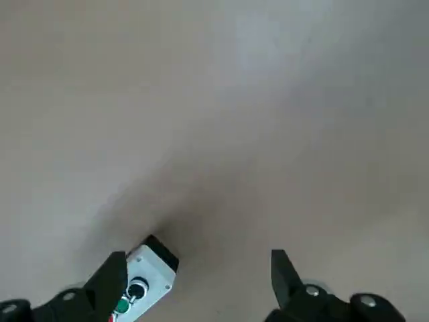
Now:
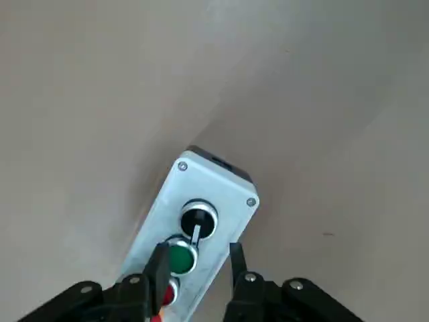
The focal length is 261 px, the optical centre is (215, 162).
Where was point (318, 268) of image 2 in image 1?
out of view
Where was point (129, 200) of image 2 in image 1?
[104, 252]
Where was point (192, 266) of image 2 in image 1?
[126, 311]
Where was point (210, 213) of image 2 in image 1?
[143, 288]
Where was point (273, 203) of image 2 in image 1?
[188, 280]
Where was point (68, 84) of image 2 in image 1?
[91, 180]
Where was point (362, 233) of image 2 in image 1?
[234, 313]
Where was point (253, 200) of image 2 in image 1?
[168, 286]
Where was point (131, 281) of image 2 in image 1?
on the gripper
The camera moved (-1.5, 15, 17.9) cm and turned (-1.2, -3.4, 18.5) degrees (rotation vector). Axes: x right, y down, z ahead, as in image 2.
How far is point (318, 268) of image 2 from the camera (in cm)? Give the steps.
In image 1: out of view, so can't triangulate
Estimated depth ≈ 27.9 cm
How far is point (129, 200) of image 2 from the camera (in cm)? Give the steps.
In image 1: (104, 252)
Lens distortion: small
Without the rotation = (104, 252) rotated by (1.2, 3.4, -18.5) degrees = (155, 272)
Shift in y = 272 − 200 = 72 px
Pixels from centre = 272 − 162 = 110 px
Depth = (focal length × move down − pixels from centre × move ahead) ÷ shift = (261 × 15 − 110 × 17.9) ÷ 72 = (3915 − 1969) ÷ 72 = 1946 ÷ 72 = 27.0 cm
